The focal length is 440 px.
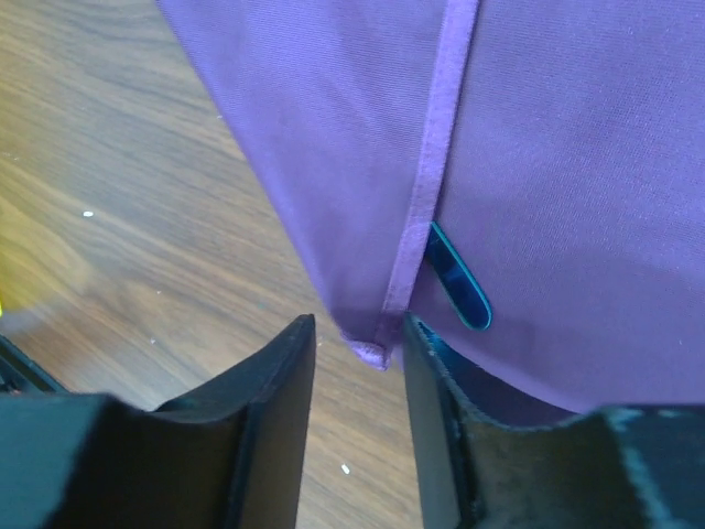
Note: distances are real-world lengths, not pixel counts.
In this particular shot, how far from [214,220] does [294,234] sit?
0.05m

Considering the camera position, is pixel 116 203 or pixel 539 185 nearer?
pixel 539 185

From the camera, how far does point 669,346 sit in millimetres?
123

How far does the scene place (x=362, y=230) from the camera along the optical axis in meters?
0.15

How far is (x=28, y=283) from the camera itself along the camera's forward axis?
1.176 ft

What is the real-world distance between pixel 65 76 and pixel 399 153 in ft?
0.63

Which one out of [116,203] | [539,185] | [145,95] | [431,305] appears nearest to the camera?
[539,185]

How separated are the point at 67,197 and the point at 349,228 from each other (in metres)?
0.21

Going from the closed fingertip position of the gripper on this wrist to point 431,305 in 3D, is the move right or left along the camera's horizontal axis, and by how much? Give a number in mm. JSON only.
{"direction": "right", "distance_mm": 27}

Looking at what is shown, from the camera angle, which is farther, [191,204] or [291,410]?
[191,204]

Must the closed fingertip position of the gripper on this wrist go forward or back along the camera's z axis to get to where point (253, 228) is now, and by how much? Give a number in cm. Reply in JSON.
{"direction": "forward", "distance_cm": 4.3}

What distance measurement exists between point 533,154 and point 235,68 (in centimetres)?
11.3

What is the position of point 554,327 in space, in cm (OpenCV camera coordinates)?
(6.2, 1.8, 13.8)

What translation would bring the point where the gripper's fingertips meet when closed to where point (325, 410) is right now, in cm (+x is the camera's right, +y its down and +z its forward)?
(-1.7, 5.2, 6.8)

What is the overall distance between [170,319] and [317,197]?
0.15 meters

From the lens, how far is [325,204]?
158 mm

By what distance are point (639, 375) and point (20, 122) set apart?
1.127 feet

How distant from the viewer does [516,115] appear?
0.12 meters

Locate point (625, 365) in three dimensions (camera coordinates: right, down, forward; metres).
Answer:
(0.080, 0.029, 0.131)

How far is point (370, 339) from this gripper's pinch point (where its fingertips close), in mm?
12

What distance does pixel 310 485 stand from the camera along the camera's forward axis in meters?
0.25

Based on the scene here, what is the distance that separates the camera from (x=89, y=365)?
0.36 metres

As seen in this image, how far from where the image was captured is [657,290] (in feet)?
0.39

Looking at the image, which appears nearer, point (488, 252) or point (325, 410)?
point (488, 252)

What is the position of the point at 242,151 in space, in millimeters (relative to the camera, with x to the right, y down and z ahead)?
(-48, -49, 177)

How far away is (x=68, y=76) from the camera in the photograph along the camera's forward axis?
0.22 metres

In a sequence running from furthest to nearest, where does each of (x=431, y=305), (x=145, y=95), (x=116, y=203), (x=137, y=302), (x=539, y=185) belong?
(x=137, y=302) → (x=116, y=203) → (x=145, y=95) → (x=431, y=305) → (x=539, y=185)
